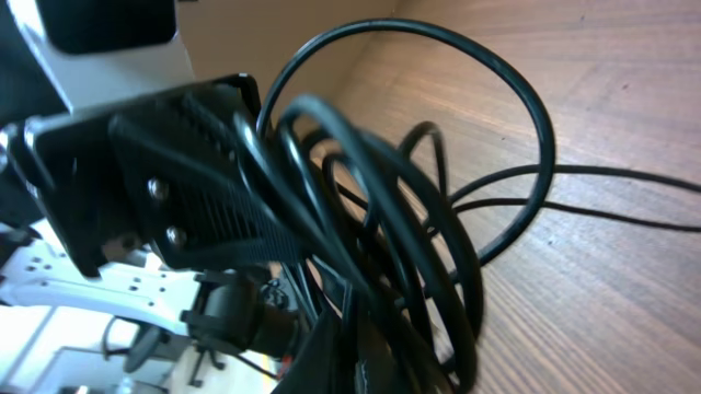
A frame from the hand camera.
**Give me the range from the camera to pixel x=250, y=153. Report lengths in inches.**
Roughly 4.2in.

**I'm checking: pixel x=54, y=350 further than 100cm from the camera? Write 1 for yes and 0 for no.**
1

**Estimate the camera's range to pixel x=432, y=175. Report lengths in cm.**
Roughly 46.5cm.

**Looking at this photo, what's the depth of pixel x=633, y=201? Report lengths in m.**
Roughly 0.272m.

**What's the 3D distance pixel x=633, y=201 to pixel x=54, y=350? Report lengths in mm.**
Roughly 2899mm.

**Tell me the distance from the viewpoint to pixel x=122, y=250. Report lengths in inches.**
Roughly 5.8in.

